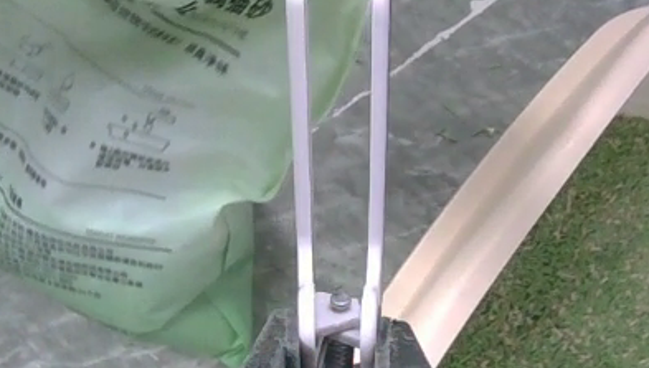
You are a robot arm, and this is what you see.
[request] How far from the camera would you say point (162,37) is? Measure in millimetres.
[reply] Somewhere near 289 mm.
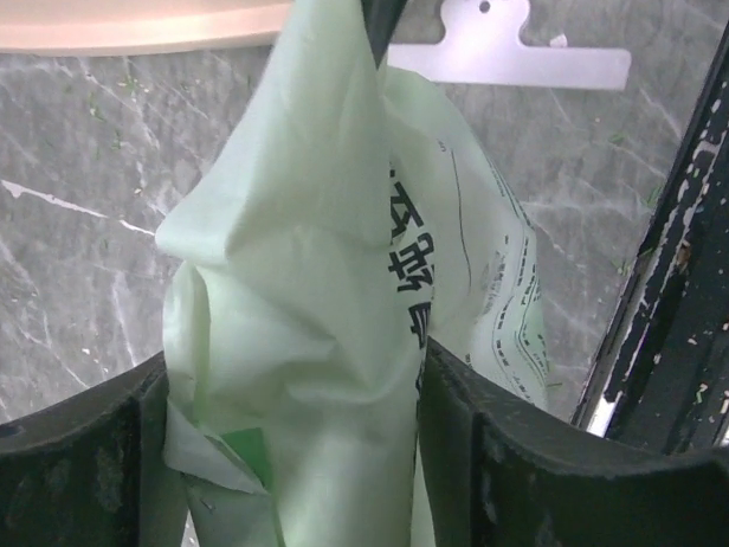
[request] How far from the camera would you say point (272,250) is? Measure in millimetres.
[reply] Somewhere near 92 mm.
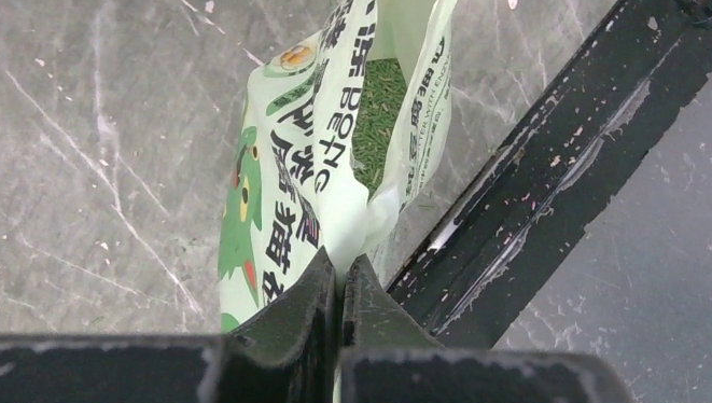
[request] How far from the camera would you say point (122,299) is? Measure in millimetres.
[reply] Somewhere near 386 mm.
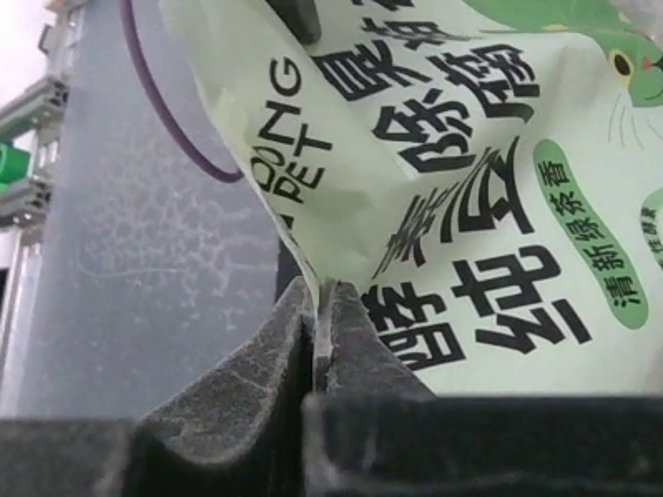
[request] How far from the camera would you say point (233,303) is? Measure in millimetres.
[reply] Somewhere near 509 mm.
